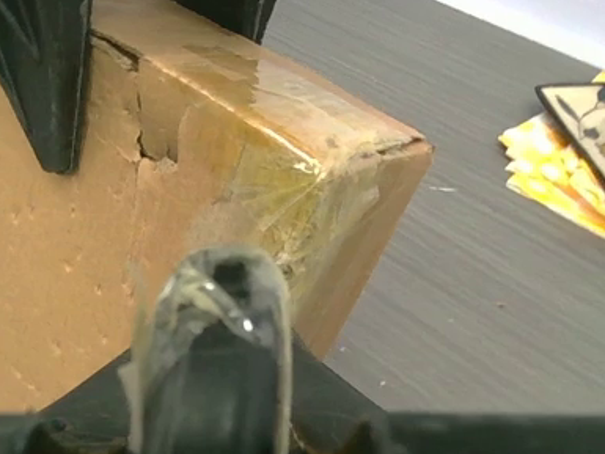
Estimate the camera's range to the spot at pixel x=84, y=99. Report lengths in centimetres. 16.7
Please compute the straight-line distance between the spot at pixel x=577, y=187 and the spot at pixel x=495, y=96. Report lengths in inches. 6.7
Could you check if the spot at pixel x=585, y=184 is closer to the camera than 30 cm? Nope
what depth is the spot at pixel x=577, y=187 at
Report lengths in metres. 0.543
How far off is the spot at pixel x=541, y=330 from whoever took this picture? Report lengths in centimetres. 45.5
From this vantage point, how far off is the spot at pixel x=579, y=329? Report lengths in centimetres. 46.0
